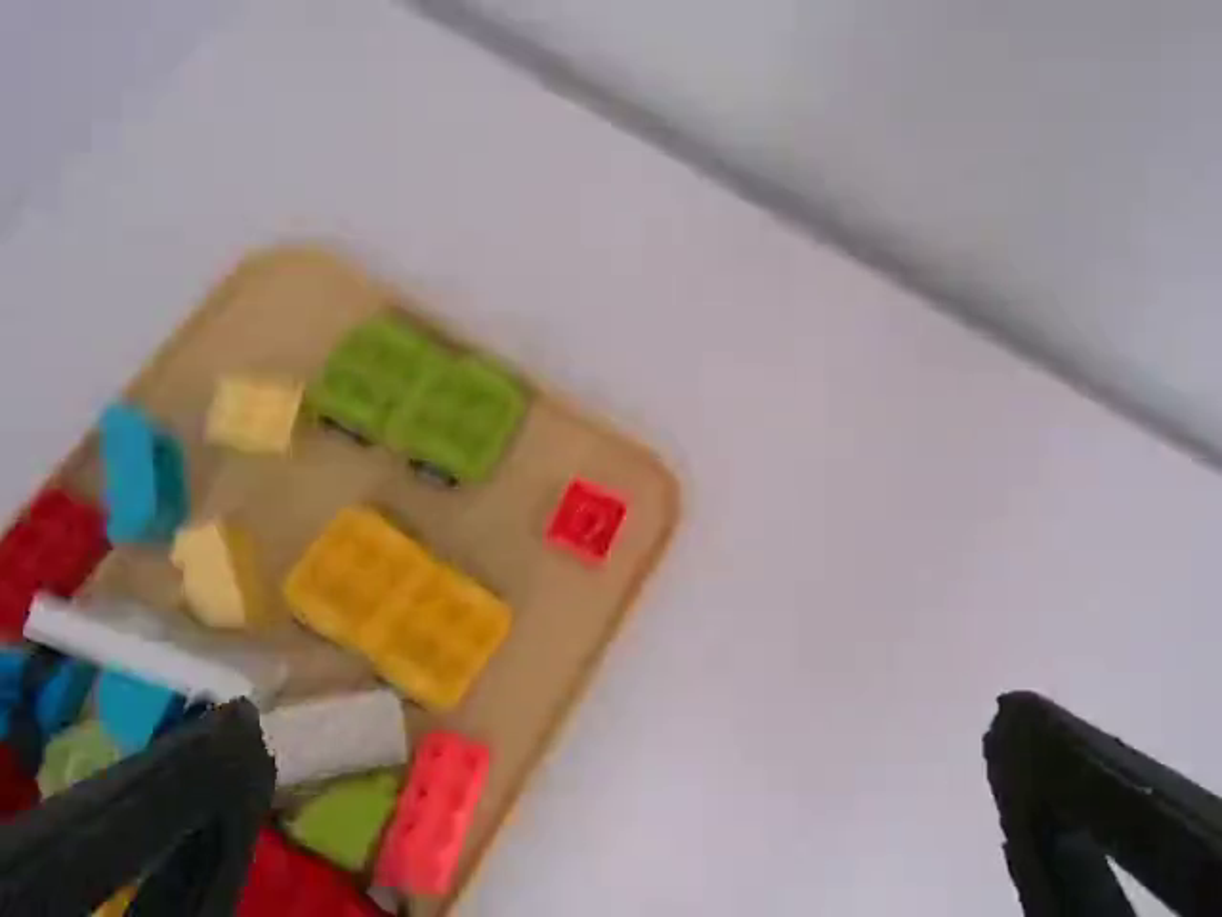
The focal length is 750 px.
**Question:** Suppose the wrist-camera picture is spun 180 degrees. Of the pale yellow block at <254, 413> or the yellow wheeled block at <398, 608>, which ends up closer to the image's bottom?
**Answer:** the pale yellow block

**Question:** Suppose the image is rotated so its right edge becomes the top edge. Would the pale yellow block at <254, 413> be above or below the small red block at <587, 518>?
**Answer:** below

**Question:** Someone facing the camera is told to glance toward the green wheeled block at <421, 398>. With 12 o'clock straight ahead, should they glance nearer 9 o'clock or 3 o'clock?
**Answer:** 3 o'clock

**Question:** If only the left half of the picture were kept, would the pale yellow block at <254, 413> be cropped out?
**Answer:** no

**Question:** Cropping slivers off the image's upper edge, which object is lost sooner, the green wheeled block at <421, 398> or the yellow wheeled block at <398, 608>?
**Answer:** the green wheeled block

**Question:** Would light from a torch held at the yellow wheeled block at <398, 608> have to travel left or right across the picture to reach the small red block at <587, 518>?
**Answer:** right

